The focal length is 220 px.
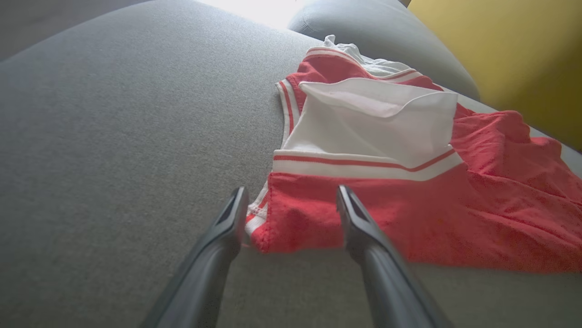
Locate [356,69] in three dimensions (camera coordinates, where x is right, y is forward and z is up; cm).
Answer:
(7.1, 23.5, 9.2)

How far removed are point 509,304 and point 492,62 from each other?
2.414 feet

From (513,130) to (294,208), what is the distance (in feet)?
0.872

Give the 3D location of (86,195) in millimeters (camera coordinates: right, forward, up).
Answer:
(-108, 114, -21)

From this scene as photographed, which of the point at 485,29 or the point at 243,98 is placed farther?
the point at 485,29

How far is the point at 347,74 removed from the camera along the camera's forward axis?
0.767 feet

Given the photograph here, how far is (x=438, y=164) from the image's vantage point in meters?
0.163

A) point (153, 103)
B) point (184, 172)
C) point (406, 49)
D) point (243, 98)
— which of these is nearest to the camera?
point (184, 172)

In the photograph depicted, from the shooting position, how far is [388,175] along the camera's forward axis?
14.8 centimetres

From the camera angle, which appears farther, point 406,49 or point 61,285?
point 406,49

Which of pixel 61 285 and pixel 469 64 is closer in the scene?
pixel 61 285

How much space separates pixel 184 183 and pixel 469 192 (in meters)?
0.203

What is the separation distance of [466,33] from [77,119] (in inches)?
40.04

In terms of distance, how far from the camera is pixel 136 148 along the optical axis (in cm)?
13.7

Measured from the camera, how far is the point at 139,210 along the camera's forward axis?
11.6 centimetres

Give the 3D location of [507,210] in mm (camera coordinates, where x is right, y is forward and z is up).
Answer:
(170, 165, -42)

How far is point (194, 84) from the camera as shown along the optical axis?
0.188 metres

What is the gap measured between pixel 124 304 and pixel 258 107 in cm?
15.0

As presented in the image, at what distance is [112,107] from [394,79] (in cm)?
27.4

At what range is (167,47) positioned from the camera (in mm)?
221

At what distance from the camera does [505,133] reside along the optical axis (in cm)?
22.4

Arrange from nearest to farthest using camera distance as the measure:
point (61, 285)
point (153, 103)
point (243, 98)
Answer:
point (61, 285)
point (153, 103)
point (243, 98)

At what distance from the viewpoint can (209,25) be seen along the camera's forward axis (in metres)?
0.284
